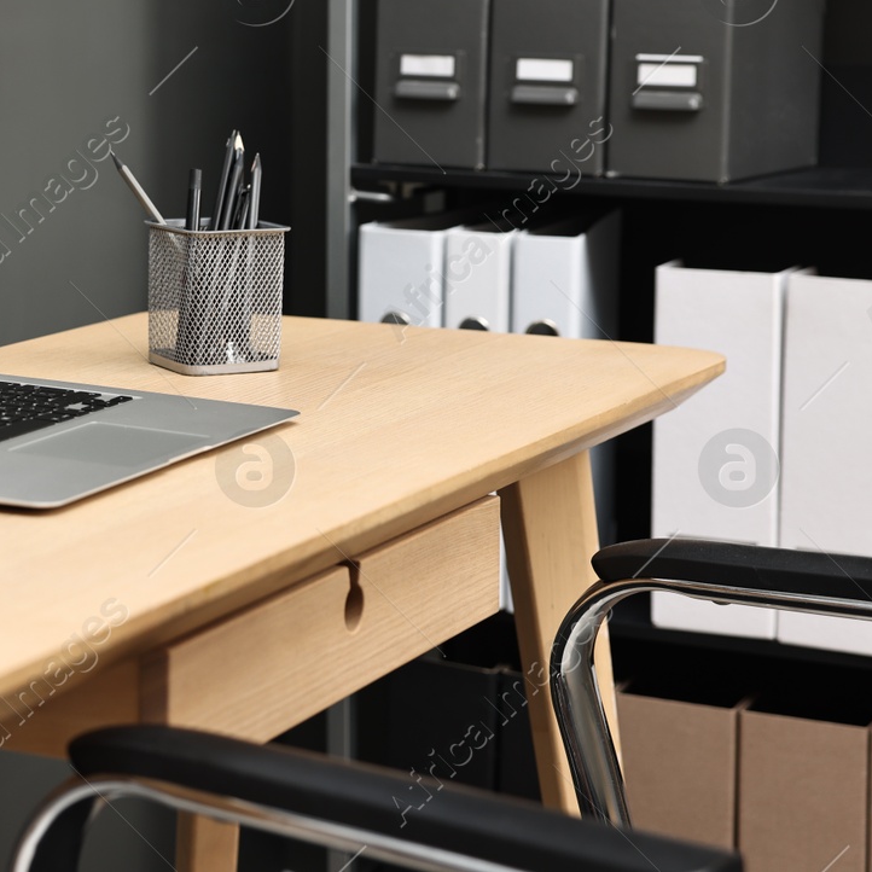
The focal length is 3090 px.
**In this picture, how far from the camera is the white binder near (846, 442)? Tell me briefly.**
I'd estimate 2.35 m.

